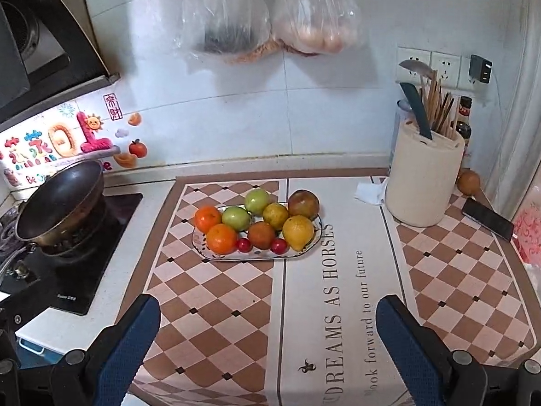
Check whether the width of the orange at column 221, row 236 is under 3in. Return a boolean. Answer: True
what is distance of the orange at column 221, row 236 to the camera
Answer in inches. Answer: About 22in
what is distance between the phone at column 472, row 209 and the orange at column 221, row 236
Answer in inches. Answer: About 24in
